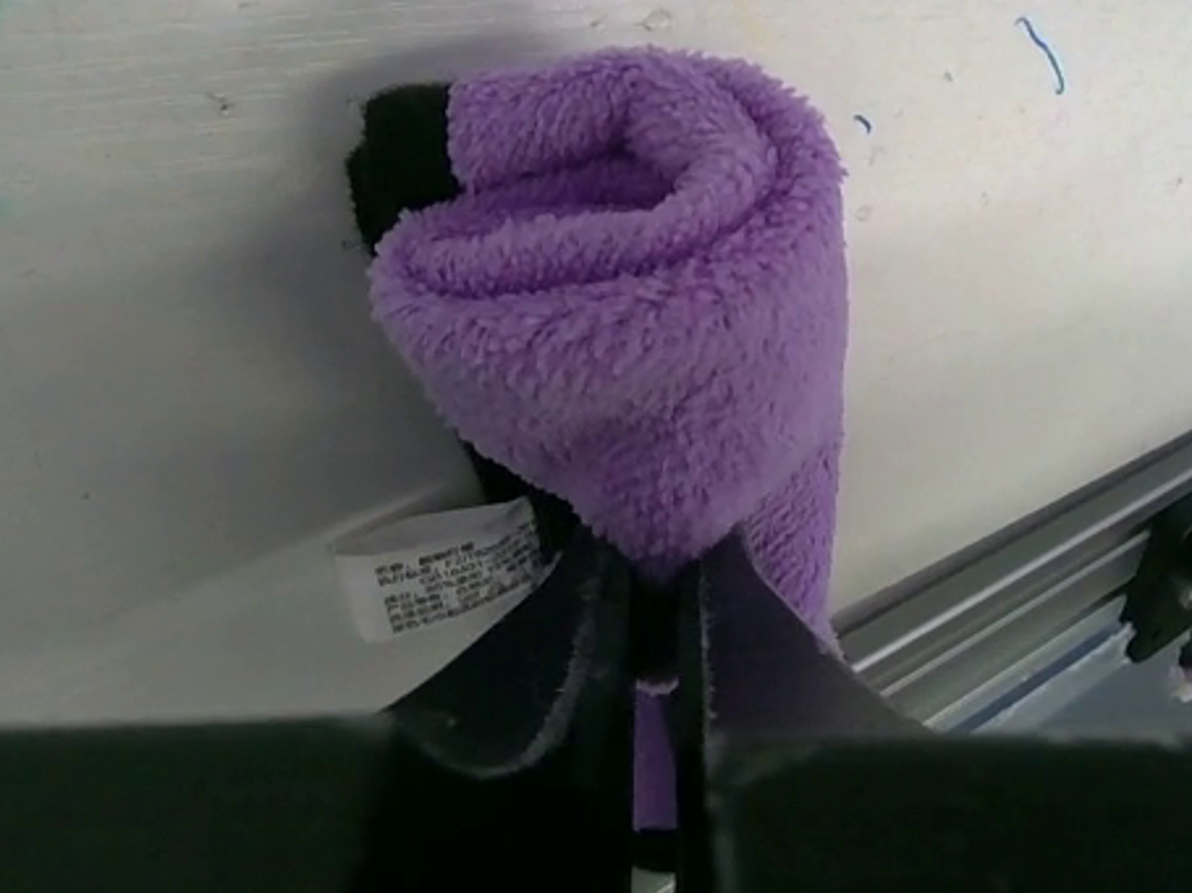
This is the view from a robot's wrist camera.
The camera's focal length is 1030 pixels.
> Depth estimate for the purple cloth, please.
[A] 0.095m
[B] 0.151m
A
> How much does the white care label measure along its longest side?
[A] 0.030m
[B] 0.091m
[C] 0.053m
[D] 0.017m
A
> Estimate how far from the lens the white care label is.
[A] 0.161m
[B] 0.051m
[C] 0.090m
A
